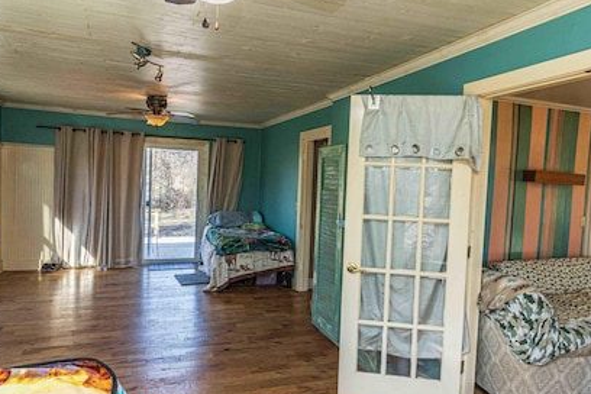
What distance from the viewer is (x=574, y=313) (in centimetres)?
334

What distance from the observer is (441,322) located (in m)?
2.81

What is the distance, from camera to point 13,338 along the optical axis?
4045 millimetres

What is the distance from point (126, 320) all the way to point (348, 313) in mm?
2736

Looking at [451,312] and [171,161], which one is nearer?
[451,312]

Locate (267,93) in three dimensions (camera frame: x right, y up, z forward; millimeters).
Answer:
(-312, 1176, 5047)

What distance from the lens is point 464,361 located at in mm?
2806

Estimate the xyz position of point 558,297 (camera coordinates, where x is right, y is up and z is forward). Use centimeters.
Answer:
(235, -90, 378)

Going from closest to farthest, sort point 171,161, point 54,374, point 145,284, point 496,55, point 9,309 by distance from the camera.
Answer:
1. point 54,374
2. point 496,55
3. point 9,309
4. point 145,284
5. point 171,161

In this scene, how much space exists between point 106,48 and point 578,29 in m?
3.19

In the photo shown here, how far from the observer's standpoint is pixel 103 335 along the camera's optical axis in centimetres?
419

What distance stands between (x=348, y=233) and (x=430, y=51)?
4.69 feet

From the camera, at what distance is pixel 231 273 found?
19.5 ft

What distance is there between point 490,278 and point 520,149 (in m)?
1.54

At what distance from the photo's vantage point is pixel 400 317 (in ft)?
9.50

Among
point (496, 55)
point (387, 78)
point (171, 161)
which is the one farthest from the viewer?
point (171, 161)

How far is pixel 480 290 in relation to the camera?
9.74 feet

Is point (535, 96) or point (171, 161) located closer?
point (535, 96)

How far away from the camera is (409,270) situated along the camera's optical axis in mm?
2868

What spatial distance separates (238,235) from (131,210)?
2061 mm

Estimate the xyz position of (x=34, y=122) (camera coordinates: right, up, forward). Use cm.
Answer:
(-398, 113, 691)

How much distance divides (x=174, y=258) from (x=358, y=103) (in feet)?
18.8

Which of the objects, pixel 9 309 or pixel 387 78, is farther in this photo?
pixel 9 309
